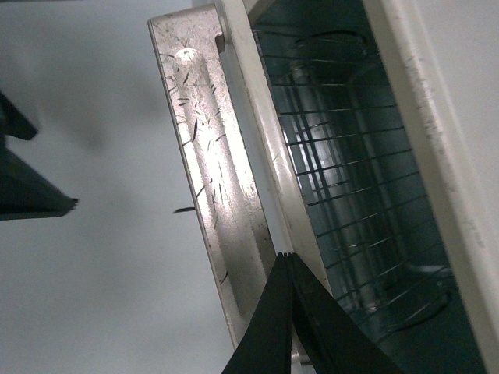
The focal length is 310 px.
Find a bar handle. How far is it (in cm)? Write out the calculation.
Pixel: (206, 178)
Opposite edges: (189, 183), (250, 168)
Apparent size = sqrt((250 - 189)^2 + (183 - 168)^2) = 63 px
Physical size ≈ 2.2 cm
Distance = focal length * physical size / apparent size = 310 * 2.2 / 63 = 10.8 cm
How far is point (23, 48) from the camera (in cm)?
24.2
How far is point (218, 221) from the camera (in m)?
0.106
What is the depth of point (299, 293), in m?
0.080
